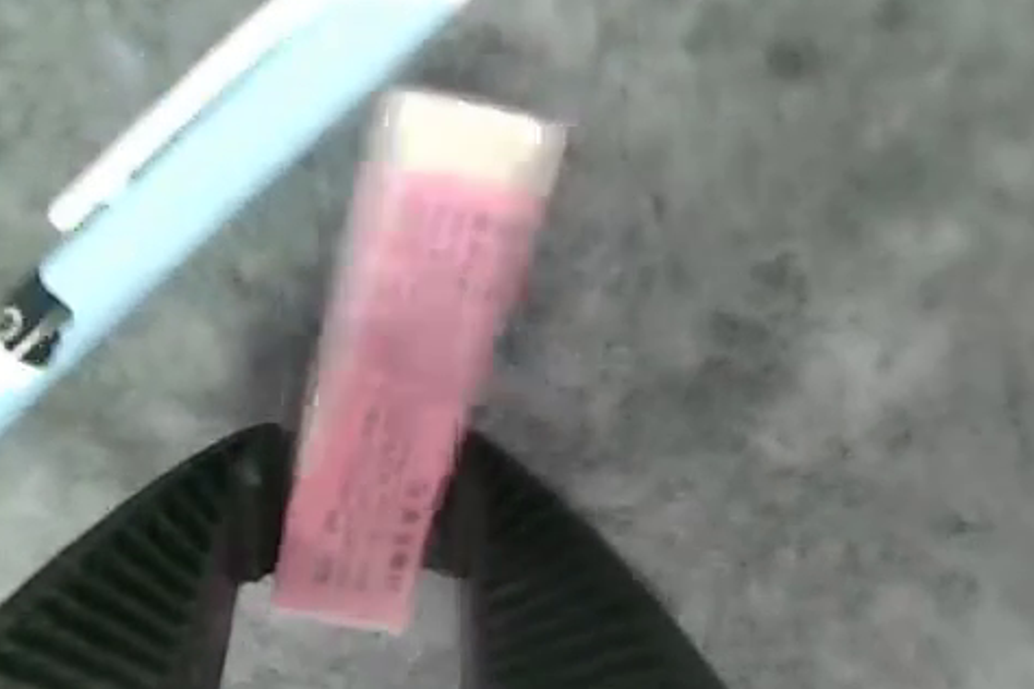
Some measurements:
From the image, the width of the pink eraser at (x=419, y=323) is estimated at 1.8 centimeters.
The longest measurement of the pink eraser at (x=419, y=323) is around 6.0 centimeters.
The segment joining the pink eraser at (x=419, y=323) and the pen at (x=136, y=269) has a length of 3.1 centimeters.
The range from the camera to the pen at (x=136, y=269) is 10.6 centimeters.
Relative to the camera, the pink eraser at (x=419, y=323) sits at a depth of 10.2 centimeters.
